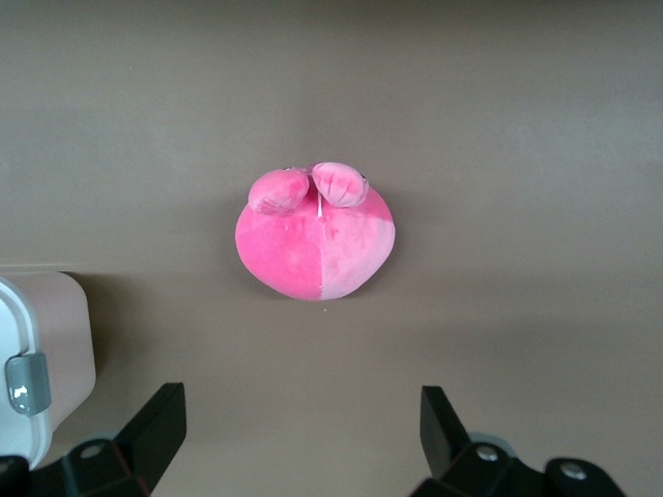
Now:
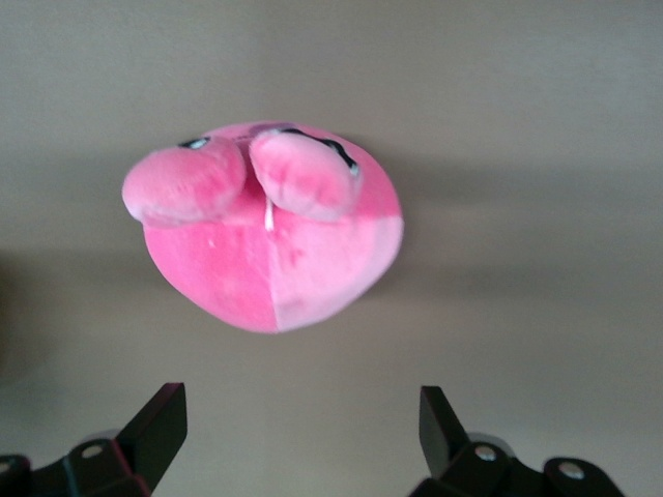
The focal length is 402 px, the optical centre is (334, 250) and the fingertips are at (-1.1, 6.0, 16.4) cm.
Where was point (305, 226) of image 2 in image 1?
[339, 215]
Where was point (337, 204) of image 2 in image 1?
[357, 193]
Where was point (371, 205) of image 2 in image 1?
[374, 209]
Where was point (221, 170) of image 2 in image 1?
[301, 178]
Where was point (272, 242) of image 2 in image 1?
[321, 223]
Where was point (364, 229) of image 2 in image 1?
[371, 221]
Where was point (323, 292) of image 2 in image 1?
[349, 260]
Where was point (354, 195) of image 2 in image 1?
[365, 191]
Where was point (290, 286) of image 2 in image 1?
[331, 251]
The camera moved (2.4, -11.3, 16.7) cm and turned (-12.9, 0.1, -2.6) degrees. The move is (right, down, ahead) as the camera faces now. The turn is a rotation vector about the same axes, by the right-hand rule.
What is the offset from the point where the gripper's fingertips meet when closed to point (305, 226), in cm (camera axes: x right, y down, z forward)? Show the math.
In image 1: (339, 215)
Lens distortion: small
Corrected for the turn = (339, 215) rotated by (12.9, -0.1, 2.6) degrees = (342, 121)
Parallax in y = 121 − 226 = -105 px
Pixels from centre = 121 − 250 = -129 px
Depth = (focal length × move down − pixels from centre × move ahead) ÷ parallax = (402 × (-11.3) − (-129) × 16.7) ÷ (-105) = (-4542.6 − (-2154.3)) ÷ (-105) = -2388.3 ÷ (-105) = 22.7 cm
Right of the camera = (x − centre x) × depth ÷ focal length = (305 − 334) × 22.7 ÷ 402 = -1.6 cm
Down from the camera = (y − centre y) × depth ÷ focal length = (226 − 250) × 22.7 ÷ 402 = -1.4 cm
From the fingertips = (right, down, depth) − fingertips = (-1.6, -1.4, 22.7) − (-1.1, 6.0, 16.4) = (-0.5, -7.4, 6.3) cm
If I closed now, would that point be between the fingertips? no
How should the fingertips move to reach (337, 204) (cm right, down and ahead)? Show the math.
In image 1: (357, 193)
Lens distortion: small
Corrected for the turn = (357, 193) rotated by (12.9, -0.1, 2.6) degrees = (363, 97)
Parallax in y = 97 − 204 = -107 px
Pixels from centre = 97 − 250 = -153 px
Depth = (focal length × move down − pixels from centre × move ahead) ÷ parallax = (402 × (-11.3) − (-153) × 16.7) ÷ (-107) = (-4542.6 − (-2555.1)) ÷ (-107) = -1987.5 ÷ (-107) = 18.6 cm
Right of the camera = (x − centre x) × depth ÷ focal length = (337 − 334) × 18.6 ÷ 402 = 0.1 cm
Down from the camera = (y − centre y) × depth ÷ focal length = (204 − 250) × 18.6 ÷ 402 = -2.1 cm
From the fingertips = (right, down, depth) − fingertips = (0.1, -2.1, 18.6) − (-1.1, 6.0, 16.4) = (1.2, -8.1, 2.2) cm
If I closed now, would that point be between the fingertips? no
